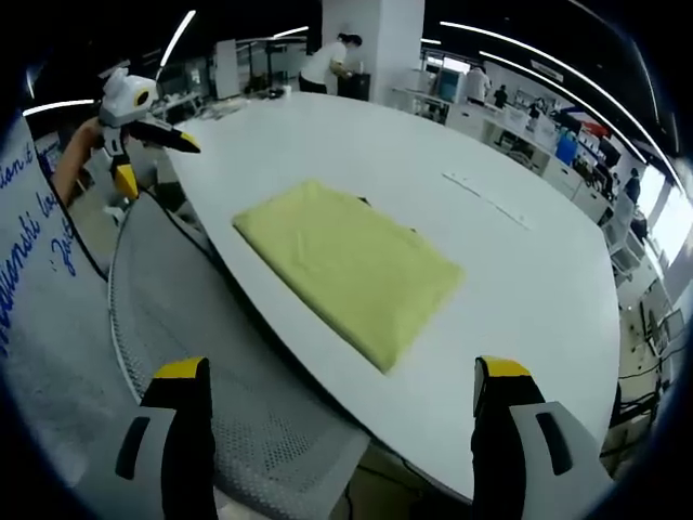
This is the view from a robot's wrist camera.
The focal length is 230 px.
the garment at (347, 271) depth estimate - 13.3 in.
larger camera distance the surface at (362, 301) or the surface at (410, 391) - The surface at (362, 301).
sensor-to-surface at (415, 345) distance - 10.5 in.
the garment at (347, 271) / the surface at (305, 457) distance - 10.1 in.
depth to the surface at (413, 155) - 25.2 in.
distance from camera to the surface at (305, 457) - 6.7 in.
more remote of the surface at (239, 121) and the surface at (471, 202) - The surface at (239, 121).
